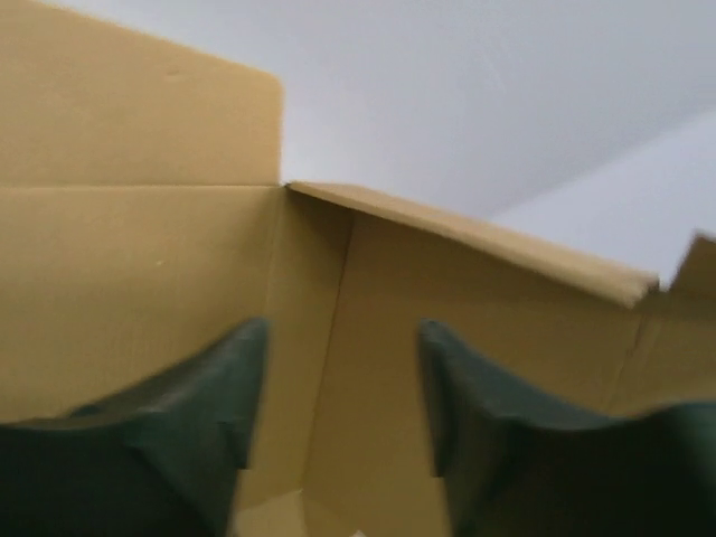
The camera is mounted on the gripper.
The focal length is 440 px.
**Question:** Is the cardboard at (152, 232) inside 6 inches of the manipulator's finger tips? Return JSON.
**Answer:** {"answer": true}

